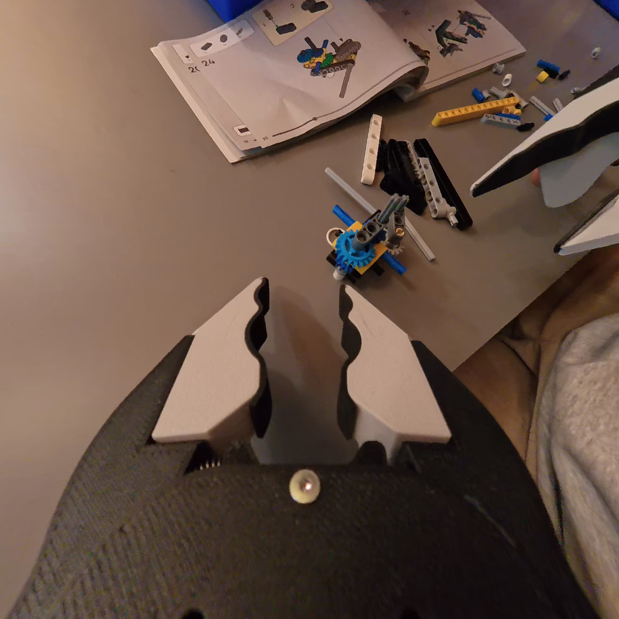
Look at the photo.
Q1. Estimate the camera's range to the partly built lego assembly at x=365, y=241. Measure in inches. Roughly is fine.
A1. 5 in.

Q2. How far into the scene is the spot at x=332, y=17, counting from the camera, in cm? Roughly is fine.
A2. 21 cm.

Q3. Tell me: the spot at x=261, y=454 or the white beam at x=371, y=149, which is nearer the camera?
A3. The spot at x=261, y=454.

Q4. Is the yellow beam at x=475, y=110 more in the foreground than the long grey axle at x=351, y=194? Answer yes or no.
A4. No.

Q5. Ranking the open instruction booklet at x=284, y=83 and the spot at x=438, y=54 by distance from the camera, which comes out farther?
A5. The spot at x=438, y=54.

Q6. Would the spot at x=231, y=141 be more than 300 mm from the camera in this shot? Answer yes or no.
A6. No.

